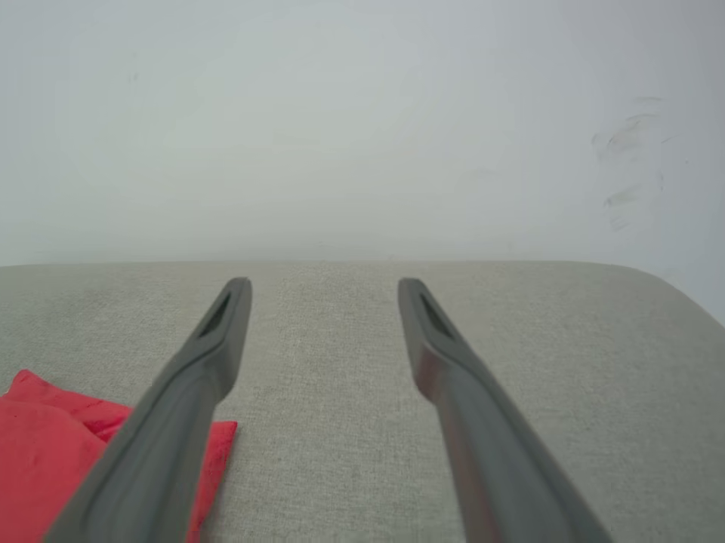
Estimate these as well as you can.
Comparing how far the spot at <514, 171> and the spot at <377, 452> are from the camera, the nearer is the spot at <377, 452>.
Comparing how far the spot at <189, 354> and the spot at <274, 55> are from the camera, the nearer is the spot at <189, 354>.
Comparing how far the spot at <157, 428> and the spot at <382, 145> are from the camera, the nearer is the spot at <157, 428>.
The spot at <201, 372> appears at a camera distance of 7.3 cm.
